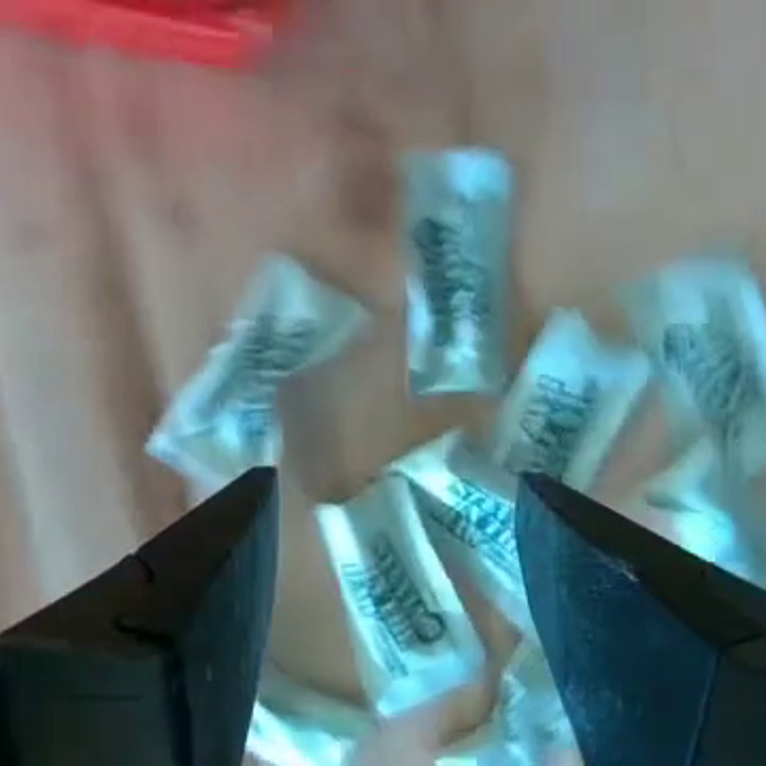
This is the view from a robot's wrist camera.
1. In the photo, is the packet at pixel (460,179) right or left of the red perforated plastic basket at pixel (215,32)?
right
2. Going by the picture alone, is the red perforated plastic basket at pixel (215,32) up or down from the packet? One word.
up
